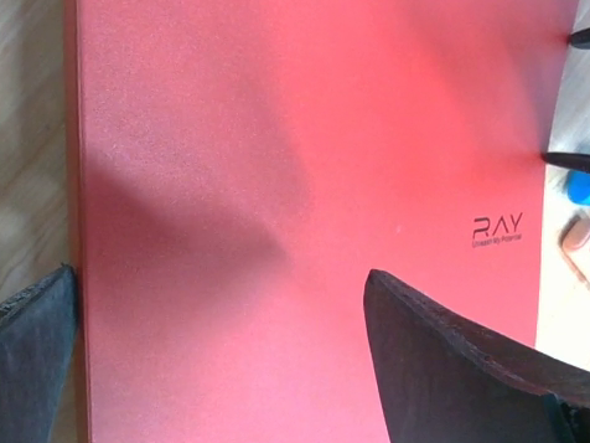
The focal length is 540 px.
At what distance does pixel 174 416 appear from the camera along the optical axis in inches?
6.26

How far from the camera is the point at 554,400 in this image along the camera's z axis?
69 millimetres

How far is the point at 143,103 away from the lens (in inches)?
5.50

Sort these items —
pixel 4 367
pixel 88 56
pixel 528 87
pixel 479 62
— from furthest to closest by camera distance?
pixel 528 87
pixel 479 62
pixel 88 56
pixel 4 367

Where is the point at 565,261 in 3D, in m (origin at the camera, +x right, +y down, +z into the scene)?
(0.153, 0.023, 0.326)

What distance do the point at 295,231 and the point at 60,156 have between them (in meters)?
0.081

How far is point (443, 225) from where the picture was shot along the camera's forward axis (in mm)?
228

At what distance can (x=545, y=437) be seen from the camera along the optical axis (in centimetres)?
7.0

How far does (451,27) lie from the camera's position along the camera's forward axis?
0.214 m

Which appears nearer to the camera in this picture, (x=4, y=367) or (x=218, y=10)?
(x=4, y=367)

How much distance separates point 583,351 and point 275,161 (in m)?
0.292

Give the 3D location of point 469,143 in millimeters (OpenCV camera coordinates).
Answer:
(72, -33, 233)

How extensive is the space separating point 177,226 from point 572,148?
0.762 ft

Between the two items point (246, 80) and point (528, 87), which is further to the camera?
point (528, 87)

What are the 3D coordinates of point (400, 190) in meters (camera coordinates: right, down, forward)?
(0.039, -0.012, 0.208)

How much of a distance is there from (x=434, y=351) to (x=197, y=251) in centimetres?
7.7

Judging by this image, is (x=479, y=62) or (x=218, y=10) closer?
(x=218, y=10)

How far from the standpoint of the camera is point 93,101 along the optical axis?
0.434ft

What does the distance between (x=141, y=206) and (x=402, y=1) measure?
0.390ft

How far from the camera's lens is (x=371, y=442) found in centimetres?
21.6

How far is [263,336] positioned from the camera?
0.175 m

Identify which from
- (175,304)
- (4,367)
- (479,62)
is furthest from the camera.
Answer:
(479,62)

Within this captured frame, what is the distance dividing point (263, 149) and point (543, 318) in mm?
240
